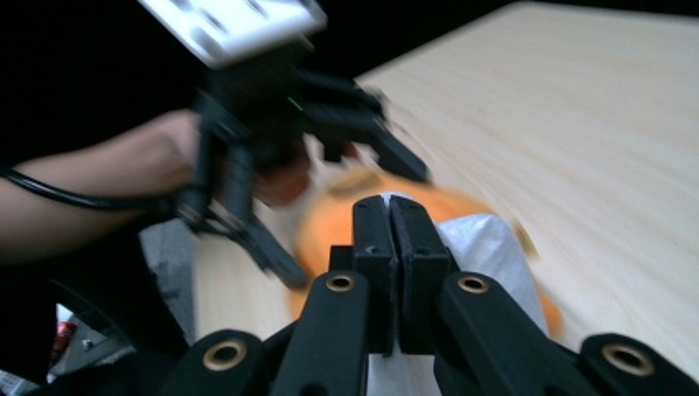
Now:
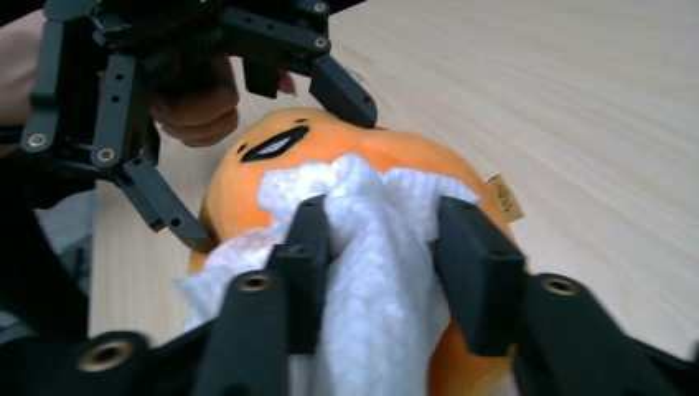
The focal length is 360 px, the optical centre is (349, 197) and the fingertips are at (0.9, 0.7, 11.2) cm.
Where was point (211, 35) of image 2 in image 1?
[299, 125]
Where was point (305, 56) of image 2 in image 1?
[367, 132]
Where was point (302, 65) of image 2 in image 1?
[365, 138]
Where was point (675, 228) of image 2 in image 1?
[681, 269]
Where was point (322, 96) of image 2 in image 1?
[379, 159]
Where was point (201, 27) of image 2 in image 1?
[291, 120]
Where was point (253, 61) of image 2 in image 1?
[323, 137]
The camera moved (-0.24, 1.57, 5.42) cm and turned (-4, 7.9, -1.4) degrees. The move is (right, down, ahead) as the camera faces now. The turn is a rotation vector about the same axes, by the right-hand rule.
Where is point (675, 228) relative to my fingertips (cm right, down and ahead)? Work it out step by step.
Match in image 1: (681, 269)
Lens distortion: small
Corrected for the turn = (681, 269) rotated by (4, -7.9, 1.4) degrees = (595, 244)
Disparity in x = 595 - 675 = -80 px
Pixels from centre = 595 - 349 = 246 px
Depth = (focal length · move right - pixels from centre · move ahead) / disparity = (360 · (-0.24) - 246 · 5.42) / (-80) = (-86.4 - 1333.32) / (-80) = -1419.72 / (-80) = 17.7 cm
Right of the camera ≈ 16.2 cm
Down from the camera ≈ 1.5 cm
From the fingertips = (right, down, depth) - fingertips = (16.2, 1.5, 17.7) - (0.9, 0.7, 11.2) = (15.3, 0.8, 6.5) cm
Would the fingertips close on that exact spot? no
